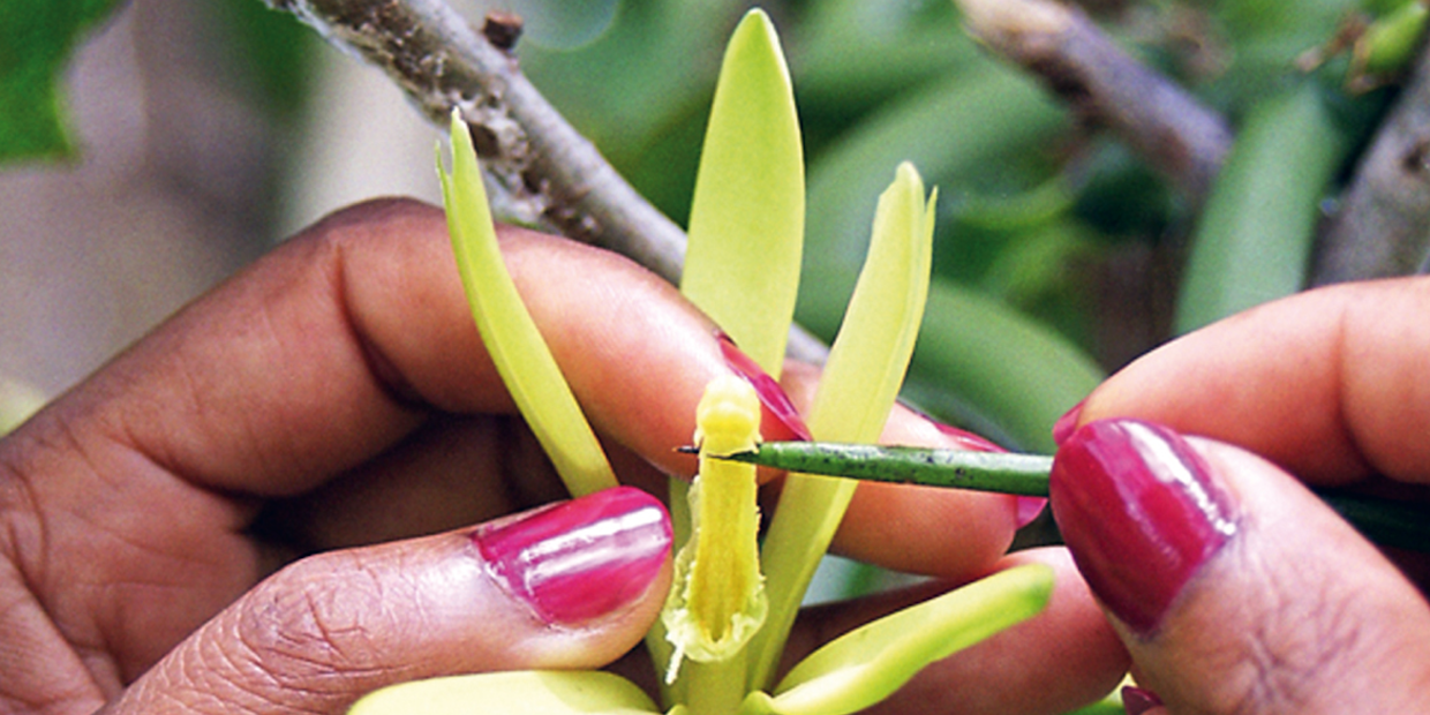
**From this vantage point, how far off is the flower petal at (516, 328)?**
11.0 cm

